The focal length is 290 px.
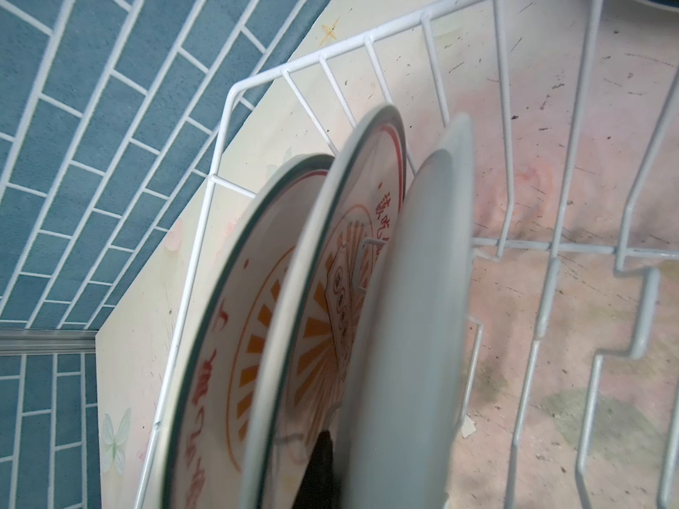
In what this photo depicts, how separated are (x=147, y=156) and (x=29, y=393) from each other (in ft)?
1.49

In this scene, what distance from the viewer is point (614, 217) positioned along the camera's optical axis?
154mm

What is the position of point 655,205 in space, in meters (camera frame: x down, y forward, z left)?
(-0.023, 0.146, -0.163)

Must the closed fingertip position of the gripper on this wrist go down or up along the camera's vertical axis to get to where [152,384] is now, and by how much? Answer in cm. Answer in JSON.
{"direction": "down", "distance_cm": 11.7}

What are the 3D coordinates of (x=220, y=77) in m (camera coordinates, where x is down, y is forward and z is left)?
(-0.206, 0.382, 0.150)

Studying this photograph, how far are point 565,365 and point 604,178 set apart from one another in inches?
3.93

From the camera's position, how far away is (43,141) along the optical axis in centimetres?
35.0

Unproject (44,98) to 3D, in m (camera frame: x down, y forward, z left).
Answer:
(-0.155, 0.325, 0.313)

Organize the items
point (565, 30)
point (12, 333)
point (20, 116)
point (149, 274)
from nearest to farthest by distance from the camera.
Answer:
point (565, 30)
point (20, 116)
point (149, 274)
point (12, 333)

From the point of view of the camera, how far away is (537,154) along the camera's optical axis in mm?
183

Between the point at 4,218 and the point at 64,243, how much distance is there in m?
0.07

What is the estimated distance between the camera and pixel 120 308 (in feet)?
1.72

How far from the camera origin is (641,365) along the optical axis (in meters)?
0.13

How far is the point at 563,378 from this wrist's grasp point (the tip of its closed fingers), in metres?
0.14

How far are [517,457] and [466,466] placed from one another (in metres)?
0.03

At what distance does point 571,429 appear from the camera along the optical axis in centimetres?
14.2

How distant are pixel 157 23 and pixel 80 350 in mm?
583

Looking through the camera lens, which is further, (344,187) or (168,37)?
(168,37)

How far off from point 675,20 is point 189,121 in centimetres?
45.3

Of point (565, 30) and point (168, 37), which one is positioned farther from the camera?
point (168, 37)

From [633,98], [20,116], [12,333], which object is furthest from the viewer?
[12,333]

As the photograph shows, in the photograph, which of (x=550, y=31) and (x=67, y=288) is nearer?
(x=550, y=31)

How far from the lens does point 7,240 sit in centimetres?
40.7

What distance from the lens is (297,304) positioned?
6.2 centimetres

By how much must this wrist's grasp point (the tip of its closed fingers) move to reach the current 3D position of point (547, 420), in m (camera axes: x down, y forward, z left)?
(0.027, 0.059, -0.114)

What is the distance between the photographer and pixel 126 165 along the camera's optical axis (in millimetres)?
406

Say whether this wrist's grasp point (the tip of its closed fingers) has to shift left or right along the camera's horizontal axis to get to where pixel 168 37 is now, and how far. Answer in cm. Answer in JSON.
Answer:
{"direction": "left", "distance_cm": 18.7}
